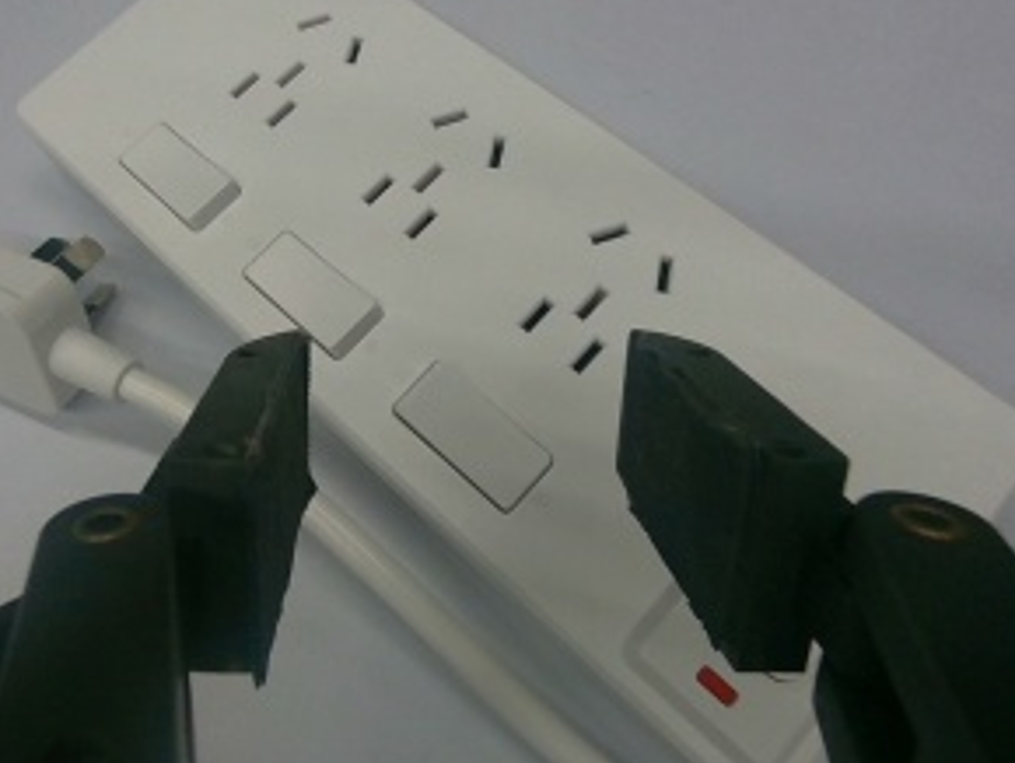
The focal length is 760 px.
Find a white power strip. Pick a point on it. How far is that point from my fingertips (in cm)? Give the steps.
Where the fingertips would meet: at (457, 390), depth: about 11.2 cm
White power strip: at (379, 197), depth: about 16.3 cm
Ahead = object depth - fingertip depth = 16.3 - 11.2 = 5.1 cm
Right of the fingertips: about -1.3 cm
Down from the fingertips: about -3.8 cm
Straight-line distance = sqrt(ahead^2 + right^2 + down^2) = sqrt(5.1^2 + (-1.3)^2 + (-3.8)^2) = 6.5 cm
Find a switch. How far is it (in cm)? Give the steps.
Pixel: (180, 176)
Opposite edges: (161, 197), (198, 156)
Size in the image = sqrt((198 - 161)^2 + (197 - 156)^2) = 55 px
True size: about 1.3 cm
Depth = focal length * true size / size in the image = 760 * 1.3 / 55 = 18.0 cm
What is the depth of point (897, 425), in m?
0.134
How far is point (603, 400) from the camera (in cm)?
14.2
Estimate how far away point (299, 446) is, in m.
0.093
